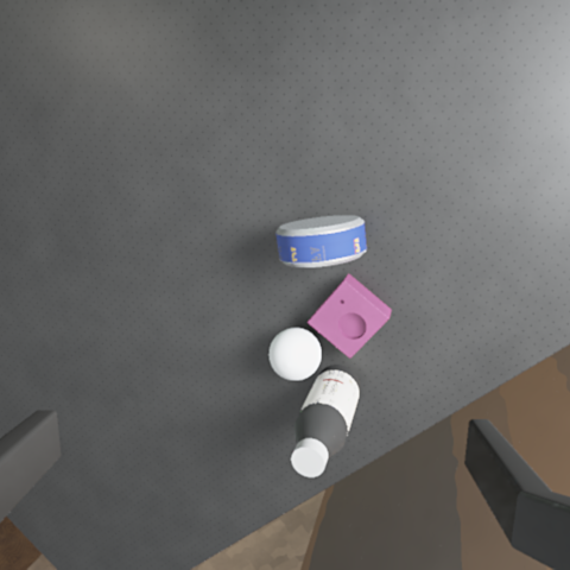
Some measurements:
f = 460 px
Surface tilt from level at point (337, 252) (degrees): 33
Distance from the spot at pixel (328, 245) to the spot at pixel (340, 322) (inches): 5
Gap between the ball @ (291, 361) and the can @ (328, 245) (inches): 3
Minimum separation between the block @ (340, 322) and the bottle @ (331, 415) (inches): 1
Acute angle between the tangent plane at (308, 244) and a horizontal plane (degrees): 2
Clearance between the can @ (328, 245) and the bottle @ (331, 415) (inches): 5
